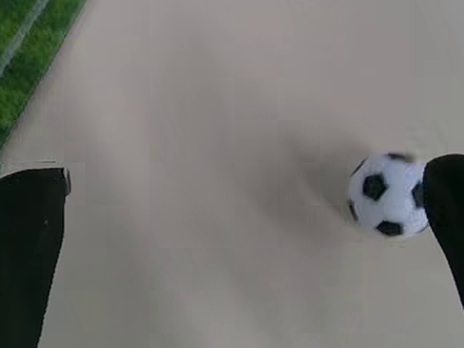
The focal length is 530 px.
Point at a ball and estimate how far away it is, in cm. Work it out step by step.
Location: (388, 194)
Opposite edges: (385, 153), (389, 236)
Size in pixels = sqrt((389 - 385)^2 + (236 - 153)^2) = 83 px
True size ≈ 2.1 cm
Depth = focal length * true size / size in pixels = 530 * 2.1 / 83 = 13.4 cm
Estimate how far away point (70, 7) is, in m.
0.180
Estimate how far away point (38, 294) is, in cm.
8.4
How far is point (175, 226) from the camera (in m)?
0.148
